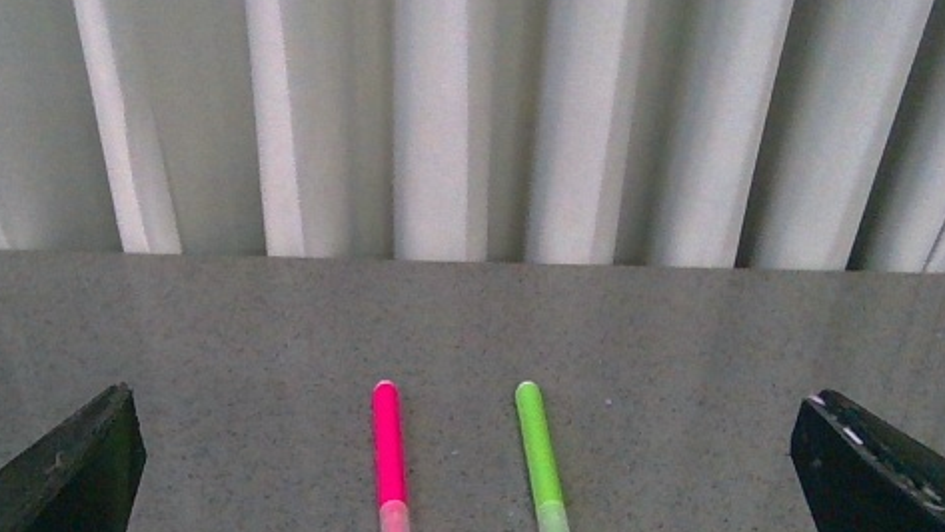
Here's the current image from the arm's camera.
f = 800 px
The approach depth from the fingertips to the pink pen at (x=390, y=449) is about 253 mm.
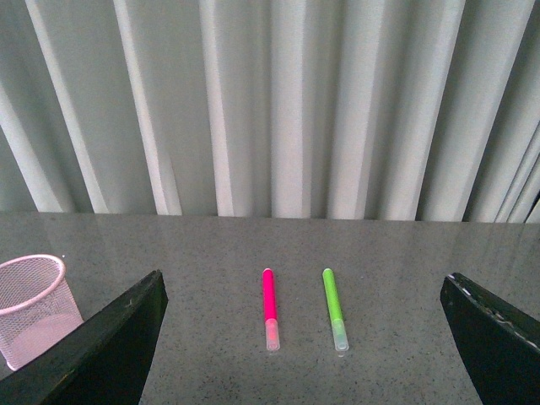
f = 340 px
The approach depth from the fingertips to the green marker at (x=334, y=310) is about 232 mm.
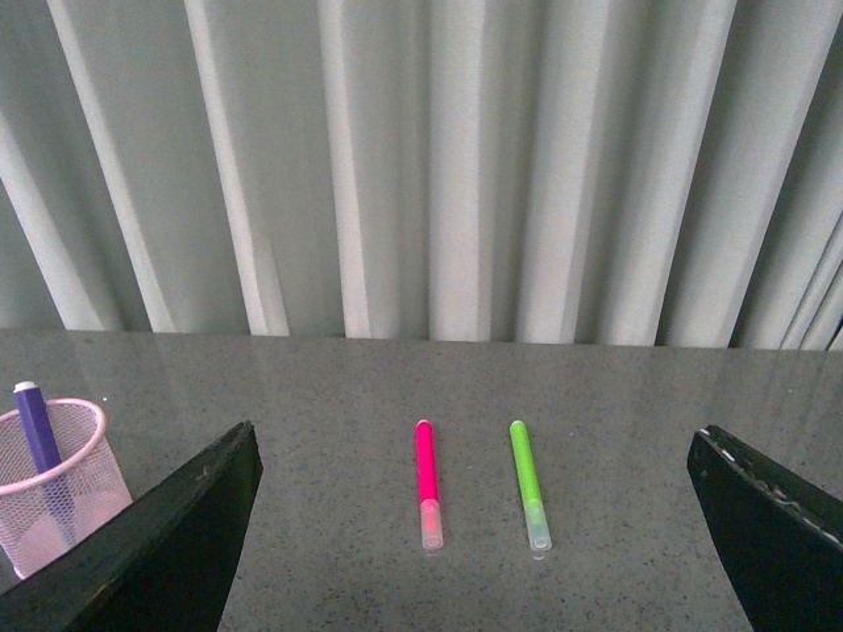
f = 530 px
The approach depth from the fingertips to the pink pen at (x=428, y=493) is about 220 mm.
